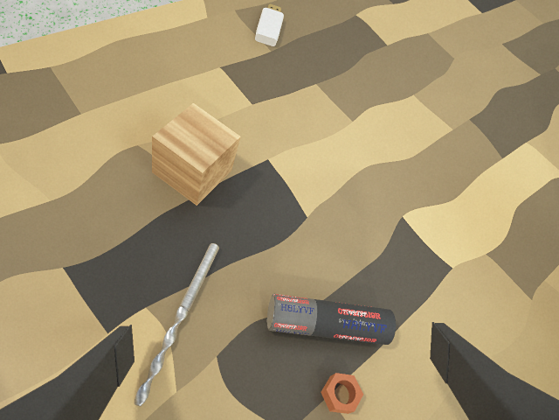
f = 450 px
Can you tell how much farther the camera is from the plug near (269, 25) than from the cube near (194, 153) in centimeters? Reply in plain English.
Something like 8.2 centimetres.

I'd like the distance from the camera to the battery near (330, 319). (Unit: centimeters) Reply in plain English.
I'd say 17.6 centimetres.

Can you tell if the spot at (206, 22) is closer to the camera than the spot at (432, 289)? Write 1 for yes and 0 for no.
0

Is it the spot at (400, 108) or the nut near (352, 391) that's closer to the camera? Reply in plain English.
The nut near (352, 391) is in front.

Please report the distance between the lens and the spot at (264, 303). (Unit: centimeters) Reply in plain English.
It's roughly 18.7 centimetres from the lens.

